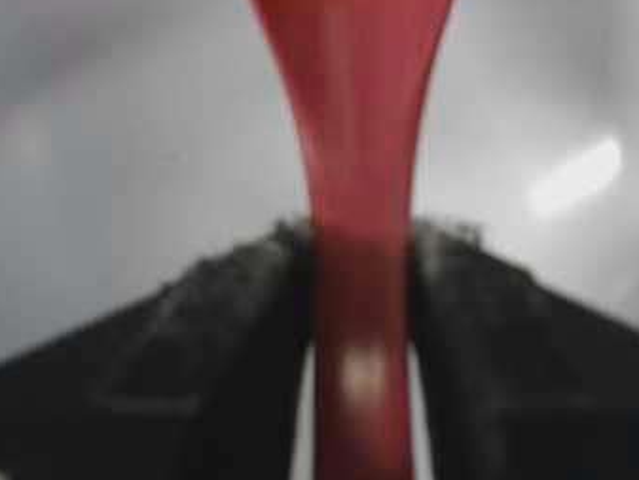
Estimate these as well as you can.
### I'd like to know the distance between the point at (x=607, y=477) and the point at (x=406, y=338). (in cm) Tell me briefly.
Somewhere around 8.0 centimetres.

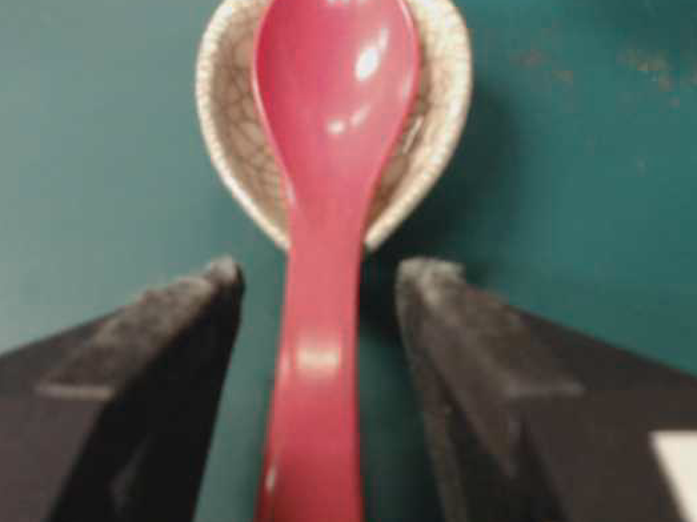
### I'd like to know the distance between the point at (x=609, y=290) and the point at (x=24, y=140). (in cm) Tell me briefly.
Somewhere around 15.3 centimetres.

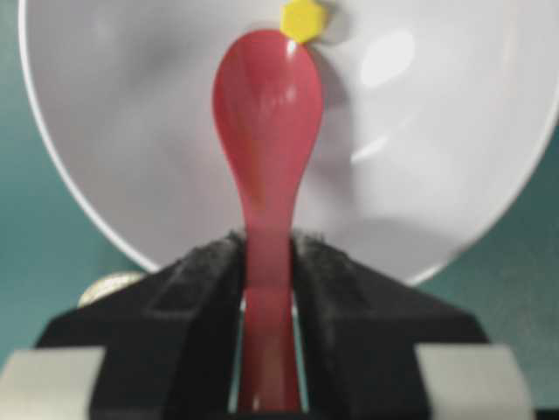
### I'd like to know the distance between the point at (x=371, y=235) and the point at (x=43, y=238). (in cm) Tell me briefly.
Somewhere around 16.5 centimetres.

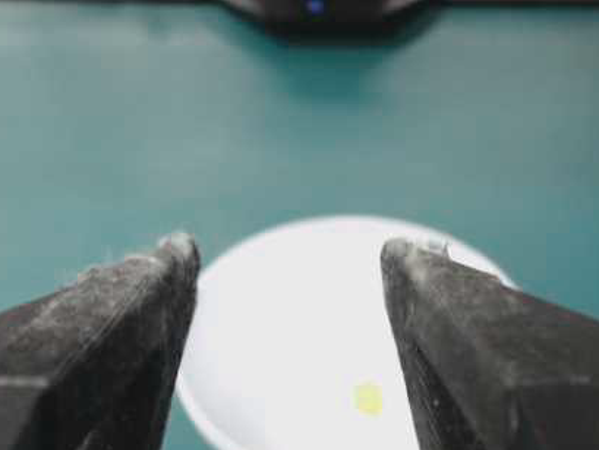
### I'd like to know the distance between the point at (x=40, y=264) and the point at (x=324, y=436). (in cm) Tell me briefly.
Somewhere around 20.3 centimetres.

